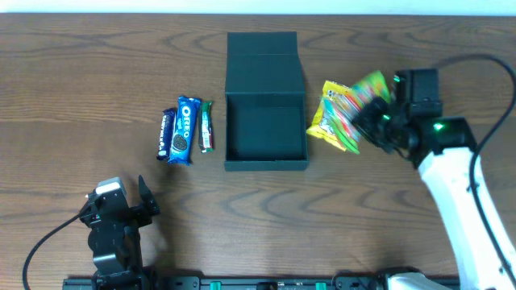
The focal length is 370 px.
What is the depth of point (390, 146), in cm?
69.2
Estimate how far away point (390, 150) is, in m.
0.69
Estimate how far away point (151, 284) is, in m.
0.68
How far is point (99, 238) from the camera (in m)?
0.58
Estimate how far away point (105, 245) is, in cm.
57.1
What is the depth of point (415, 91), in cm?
55.4
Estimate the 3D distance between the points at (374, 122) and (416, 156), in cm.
15.4
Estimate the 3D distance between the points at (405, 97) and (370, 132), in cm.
11.3
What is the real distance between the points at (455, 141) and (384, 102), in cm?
20.0
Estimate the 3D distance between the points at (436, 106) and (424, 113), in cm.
2.1
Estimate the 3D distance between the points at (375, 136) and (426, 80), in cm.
15.3
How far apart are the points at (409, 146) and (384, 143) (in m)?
0.17
